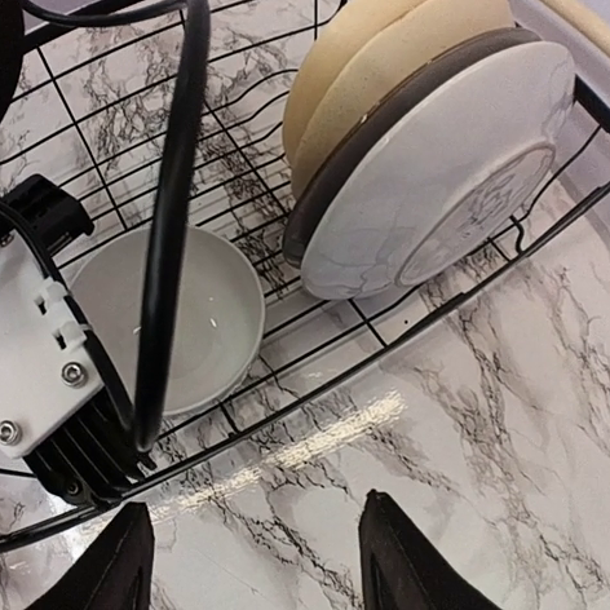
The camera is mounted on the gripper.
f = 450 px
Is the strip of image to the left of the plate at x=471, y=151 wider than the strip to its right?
yes
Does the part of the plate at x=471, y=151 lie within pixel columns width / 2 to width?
yes
